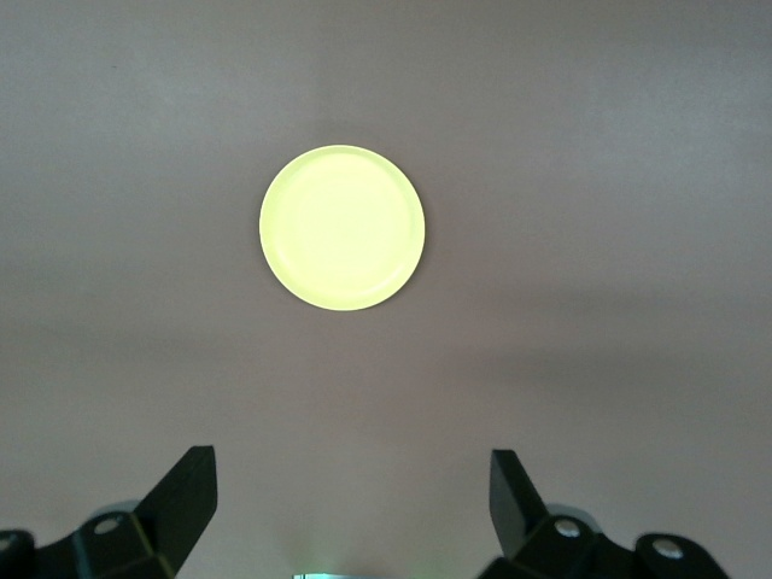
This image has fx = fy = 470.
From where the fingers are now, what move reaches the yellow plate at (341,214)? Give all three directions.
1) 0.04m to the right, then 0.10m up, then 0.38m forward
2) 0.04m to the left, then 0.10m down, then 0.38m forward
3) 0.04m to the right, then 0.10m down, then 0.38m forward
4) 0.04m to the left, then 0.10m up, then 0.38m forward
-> 4)
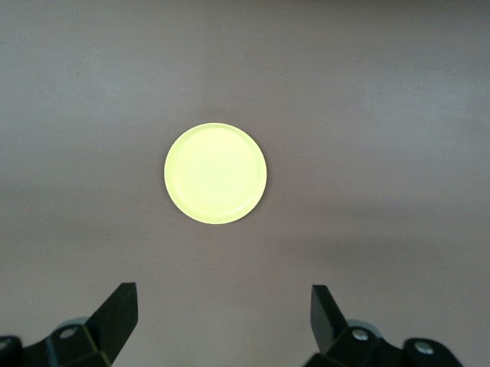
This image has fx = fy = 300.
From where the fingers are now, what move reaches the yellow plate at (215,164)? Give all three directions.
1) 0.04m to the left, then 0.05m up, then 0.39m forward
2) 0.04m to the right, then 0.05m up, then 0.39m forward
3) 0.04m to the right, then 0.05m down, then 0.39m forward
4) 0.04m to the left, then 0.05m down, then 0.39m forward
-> 1)
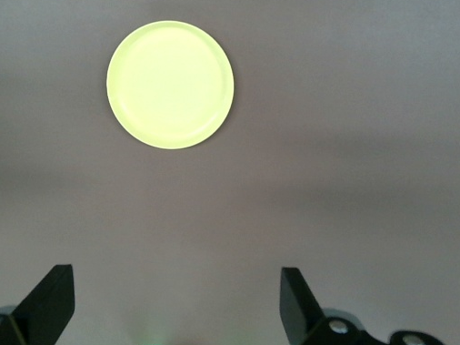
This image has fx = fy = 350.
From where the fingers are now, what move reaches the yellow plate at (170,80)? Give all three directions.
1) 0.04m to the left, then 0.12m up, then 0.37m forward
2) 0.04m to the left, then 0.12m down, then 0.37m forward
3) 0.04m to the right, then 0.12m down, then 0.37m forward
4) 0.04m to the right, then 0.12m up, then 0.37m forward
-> 1)
